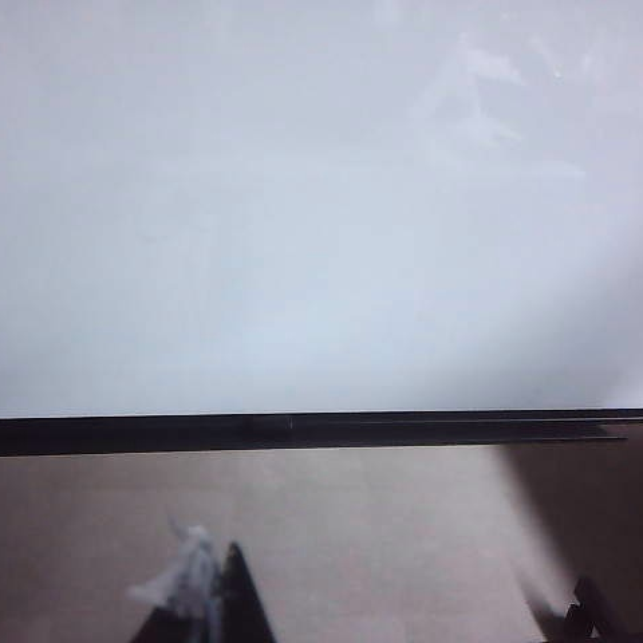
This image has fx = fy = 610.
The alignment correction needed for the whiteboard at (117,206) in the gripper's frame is 0.10 metres to the left and 0.05 metres down.
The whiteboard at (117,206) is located 0.33 metres from the end effector's fingertips.
